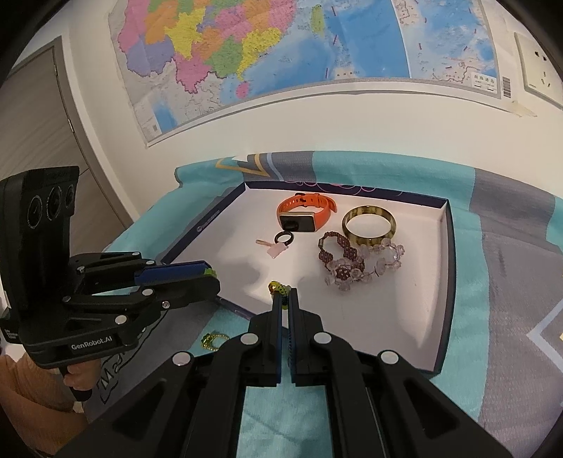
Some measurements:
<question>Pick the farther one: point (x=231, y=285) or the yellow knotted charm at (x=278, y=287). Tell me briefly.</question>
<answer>Point (x=231, y=285) sits farther back.</answer>
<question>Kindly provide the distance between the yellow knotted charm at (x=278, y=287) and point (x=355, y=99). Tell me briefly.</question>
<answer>Approximately 10.9 in.</answer>
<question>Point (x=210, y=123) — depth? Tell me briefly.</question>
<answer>15.9 in from the camera.</answer>
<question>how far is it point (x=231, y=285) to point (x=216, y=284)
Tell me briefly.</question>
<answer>Around 3.3 in, point to point.</answer>
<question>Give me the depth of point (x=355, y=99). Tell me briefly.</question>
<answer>Around 9.5 in.</answer>
